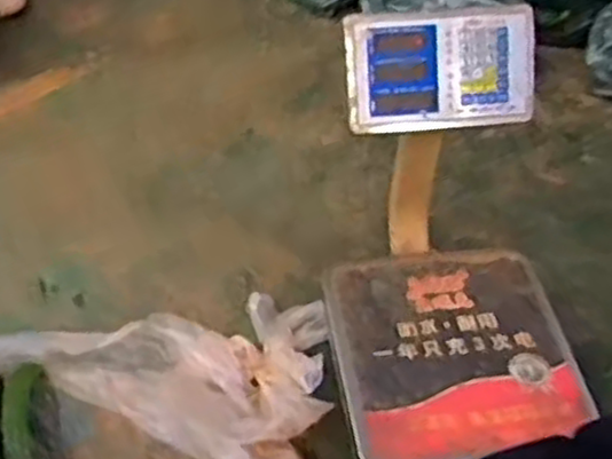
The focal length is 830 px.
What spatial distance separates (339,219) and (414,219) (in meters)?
0.248

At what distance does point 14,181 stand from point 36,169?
43 millimetres

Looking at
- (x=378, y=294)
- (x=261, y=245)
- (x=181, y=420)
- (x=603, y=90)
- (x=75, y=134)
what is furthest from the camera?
(x=603, y=90)

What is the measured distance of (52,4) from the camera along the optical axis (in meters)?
1.835

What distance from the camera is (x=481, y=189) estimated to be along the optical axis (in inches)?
59.04

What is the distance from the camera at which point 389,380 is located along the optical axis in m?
1.062

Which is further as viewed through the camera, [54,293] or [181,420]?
[54,293]

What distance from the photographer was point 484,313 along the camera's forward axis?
1155 millimetres

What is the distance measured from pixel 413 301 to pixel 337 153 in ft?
1.694

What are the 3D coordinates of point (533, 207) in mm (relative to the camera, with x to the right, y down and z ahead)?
(397, -37, 1483)

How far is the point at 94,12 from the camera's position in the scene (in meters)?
1.832

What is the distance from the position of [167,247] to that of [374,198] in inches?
17.63

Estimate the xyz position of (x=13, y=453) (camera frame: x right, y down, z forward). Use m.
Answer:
(-0.363, 0.279, 0.999)

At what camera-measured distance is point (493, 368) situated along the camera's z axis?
3.570 ft

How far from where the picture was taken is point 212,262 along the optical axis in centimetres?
130.1

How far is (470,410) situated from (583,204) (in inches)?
22.61

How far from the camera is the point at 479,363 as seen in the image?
43.02 inches

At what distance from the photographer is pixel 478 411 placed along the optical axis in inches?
40.44

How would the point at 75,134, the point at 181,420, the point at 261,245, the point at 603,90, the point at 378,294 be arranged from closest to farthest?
the point at 181,420
the point at 378,294
the point at 261,245
the point at 75,134
the point at 603,90

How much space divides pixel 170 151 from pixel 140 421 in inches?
21.01

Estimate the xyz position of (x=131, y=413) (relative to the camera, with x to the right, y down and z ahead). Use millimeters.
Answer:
(-234, 247, 1089)

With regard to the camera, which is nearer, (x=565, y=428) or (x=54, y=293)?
(x=565, y=428)

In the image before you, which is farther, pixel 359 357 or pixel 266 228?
pixel 266 228
